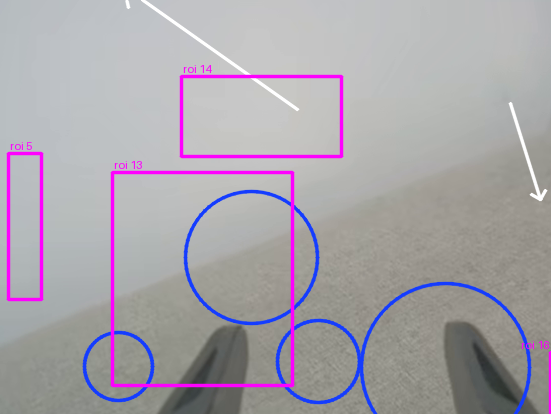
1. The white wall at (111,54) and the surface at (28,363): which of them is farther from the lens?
white wall at (111,54)
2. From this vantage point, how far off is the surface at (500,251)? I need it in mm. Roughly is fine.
295
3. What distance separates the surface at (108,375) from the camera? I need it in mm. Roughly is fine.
261
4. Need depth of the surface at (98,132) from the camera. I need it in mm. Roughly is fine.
412
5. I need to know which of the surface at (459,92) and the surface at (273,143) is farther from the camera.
surface at (459,92)
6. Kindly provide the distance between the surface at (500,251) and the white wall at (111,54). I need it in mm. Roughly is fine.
304
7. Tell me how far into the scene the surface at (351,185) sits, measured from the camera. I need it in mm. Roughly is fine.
550
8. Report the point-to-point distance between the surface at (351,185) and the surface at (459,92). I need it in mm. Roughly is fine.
169
